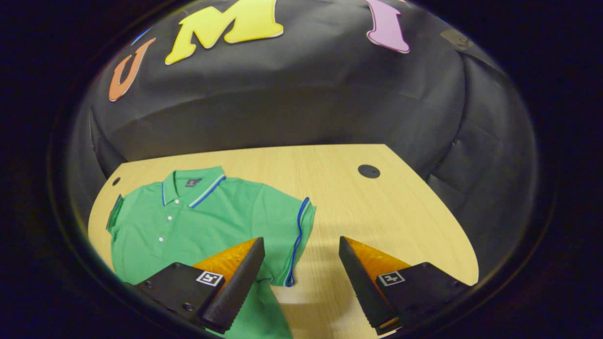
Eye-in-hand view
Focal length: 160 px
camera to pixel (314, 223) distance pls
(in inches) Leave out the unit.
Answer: 9
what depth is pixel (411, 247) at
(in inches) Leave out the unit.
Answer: 7
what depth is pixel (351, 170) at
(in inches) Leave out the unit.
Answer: 14
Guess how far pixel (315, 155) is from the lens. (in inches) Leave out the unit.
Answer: 16
